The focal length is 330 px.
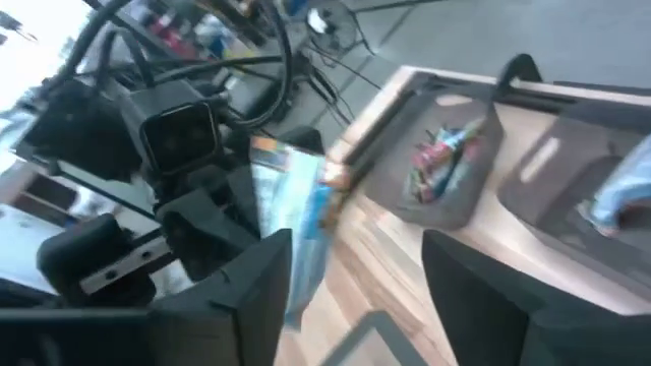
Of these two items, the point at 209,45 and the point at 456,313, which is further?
the point at 209,45

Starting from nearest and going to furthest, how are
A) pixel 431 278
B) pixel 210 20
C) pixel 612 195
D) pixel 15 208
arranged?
pixel 431 278, pixel 612 195, pixel 210 20, pixel 15 208

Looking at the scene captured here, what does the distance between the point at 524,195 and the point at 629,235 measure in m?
0.09

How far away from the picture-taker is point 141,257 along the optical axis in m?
0.20

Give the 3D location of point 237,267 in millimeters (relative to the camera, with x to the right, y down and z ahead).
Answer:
(-21, 19, 76)

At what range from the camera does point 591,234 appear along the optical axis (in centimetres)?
33.3

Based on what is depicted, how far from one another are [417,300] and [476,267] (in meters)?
0.38

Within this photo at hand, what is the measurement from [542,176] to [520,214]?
4.9cm

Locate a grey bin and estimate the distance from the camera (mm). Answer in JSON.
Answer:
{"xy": [448, 193], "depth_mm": 442}

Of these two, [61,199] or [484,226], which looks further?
[61,199]

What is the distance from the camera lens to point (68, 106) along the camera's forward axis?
8.37 inches

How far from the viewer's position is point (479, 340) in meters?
0.07

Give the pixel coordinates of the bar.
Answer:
(293, 208)

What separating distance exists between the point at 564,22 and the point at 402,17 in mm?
1617

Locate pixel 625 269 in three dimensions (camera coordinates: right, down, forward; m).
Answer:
(0.273, 0.077, 0.300)

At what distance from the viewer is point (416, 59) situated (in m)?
2.43

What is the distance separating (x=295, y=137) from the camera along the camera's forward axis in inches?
9.58

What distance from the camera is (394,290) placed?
0.46 m

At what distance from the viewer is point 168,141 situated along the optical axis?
0.21 metres
